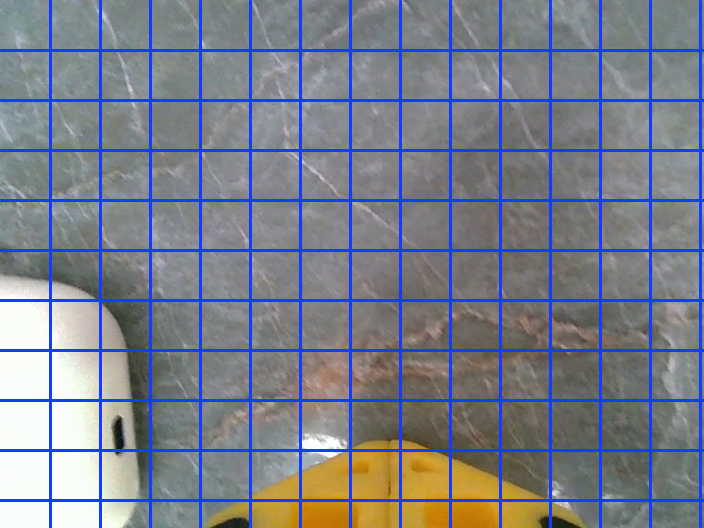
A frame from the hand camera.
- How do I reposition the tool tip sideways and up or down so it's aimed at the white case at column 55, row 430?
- The in-plane displacement between the gripper axis and the white case at column 55, row 430 amounts to 6.3 centimetres to the left and 1.0 centimetres up.
